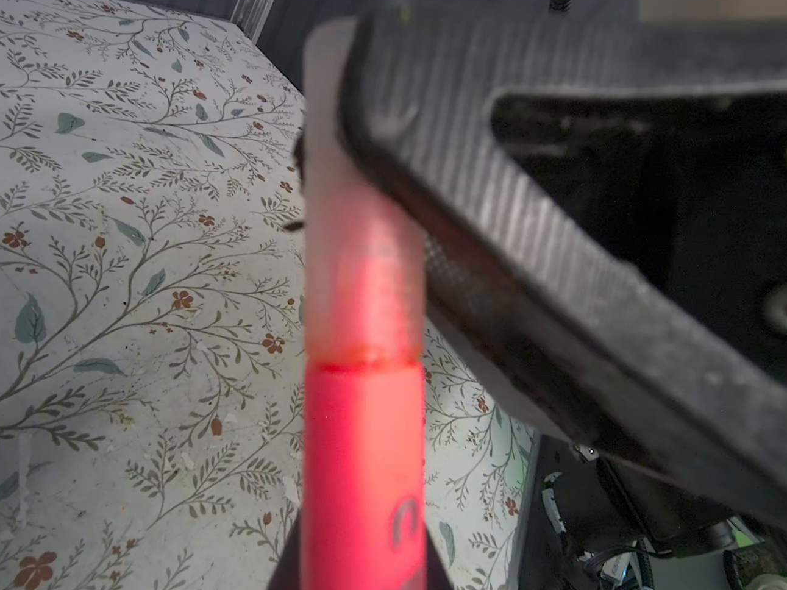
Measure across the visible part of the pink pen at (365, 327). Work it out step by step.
True size ≈ 1.5 cm
Opposite edges: (305, 327), (422, 328)
Size in the image = √((422 − 305)² + (328 − 327)²) = 117 px
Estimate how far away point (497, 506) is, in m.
0.358
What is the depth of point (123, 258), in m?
0.300
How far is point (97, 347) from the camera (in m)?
0.252
